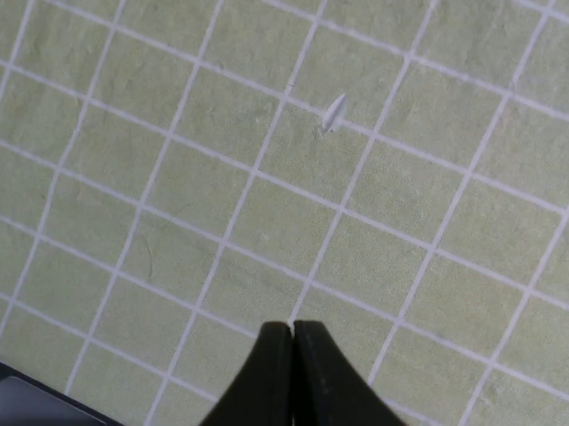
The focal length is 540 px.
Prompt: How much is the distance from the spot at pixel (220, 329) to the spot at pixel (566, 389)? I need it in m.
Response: I'd say 0.176 m.

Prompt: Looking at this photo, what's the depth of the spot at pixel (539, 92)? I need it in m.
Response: The spot at pixel (539, 92) sits about 0.259 m away.

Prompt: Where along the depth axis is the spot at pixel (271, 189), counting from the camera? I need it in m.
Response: That's 0.279 m.

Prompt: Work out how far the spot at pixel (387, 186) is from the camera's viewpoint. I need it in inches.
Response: About 10.7 in from the camera.

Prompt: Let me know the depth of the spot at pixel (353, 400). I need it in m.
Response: The camera is 0.082 m from the spot at pixel (353, 400).

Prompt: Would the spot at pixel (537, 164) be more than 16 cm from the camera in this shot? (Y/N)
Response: Y

